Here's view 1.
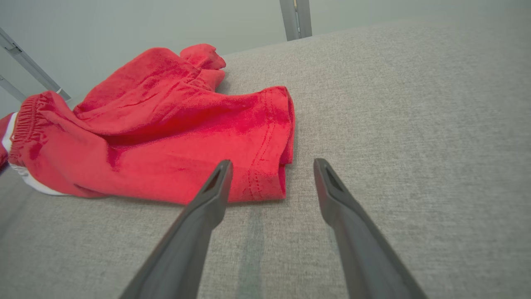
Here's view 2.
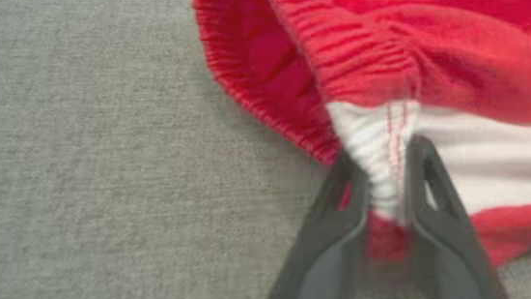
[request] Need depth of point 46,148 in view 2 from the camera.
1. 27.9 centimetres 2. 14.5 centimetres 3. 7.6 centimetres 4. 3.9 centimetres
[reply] 2.
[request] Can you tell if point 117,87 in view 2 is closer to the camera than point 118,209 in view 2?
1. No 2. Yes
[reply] 1.
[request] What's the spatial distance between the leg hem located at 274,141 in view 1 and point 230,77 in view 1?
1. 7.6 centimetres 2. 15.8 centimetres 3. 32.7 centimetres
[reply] 2.
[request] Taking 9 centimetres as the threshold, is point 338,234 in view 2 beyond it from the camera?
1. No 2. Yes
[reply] 1.
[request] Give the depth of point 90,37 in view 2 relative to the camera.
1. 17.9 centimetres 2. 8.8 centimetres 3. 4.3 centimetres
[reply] 1.
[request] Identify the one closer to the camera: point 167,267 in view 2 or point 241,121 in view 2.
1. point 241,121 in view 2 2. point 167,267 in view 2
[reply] 2.
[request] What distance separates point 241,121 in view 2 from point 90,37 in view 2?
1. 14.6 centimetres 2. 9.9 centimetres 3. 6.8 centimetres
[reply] 3.
